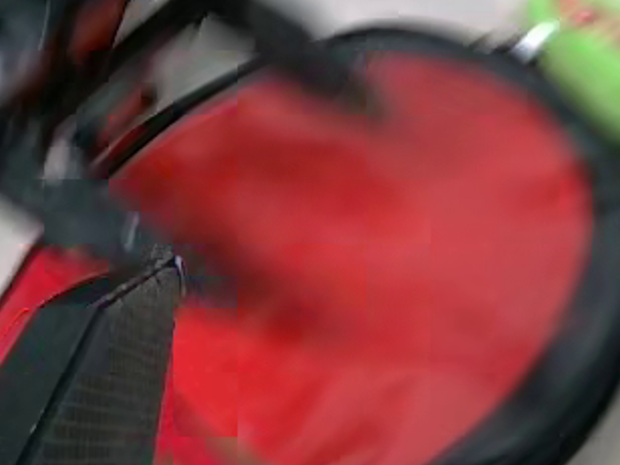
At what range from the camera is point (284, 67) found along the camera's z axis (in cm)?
24.6

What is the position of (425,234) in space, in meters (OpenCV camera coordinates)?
(0.035, 0.001, 0.239)

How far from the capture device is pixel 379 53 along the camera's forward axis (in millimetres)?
280

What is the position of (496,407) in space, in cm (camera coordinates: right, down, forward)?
(4.8, 4.5, 20.4)

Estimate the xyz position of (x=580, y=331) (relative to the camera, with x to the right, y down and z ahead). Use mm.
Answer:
(74, 27, 213)

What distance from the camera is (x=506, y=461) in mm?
196

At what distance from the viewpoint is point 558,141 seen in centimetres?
24.9

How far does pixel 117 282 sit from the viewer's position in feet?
0.295

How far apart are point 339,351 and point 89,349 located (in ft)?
0.489

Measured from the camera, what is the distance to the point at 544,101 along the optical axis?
258 mm

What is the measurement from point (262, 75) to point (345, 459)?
14.0 cm

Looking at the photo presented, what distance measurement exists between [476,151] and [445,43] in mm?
48

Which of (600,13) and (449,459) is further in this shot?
(600,13)

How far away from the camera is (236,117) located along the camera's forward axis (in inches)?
10.72

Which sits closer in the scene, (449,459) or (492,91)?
(449,459)

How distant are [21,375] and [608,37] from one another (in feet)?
0.769

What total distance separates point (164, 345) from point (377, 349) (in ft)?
0.410

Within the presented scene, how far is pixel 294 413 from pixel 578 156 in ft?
0.390

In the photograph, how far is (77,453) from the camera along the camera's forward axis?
0.073 meters

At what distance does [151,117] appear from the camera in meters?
0.275
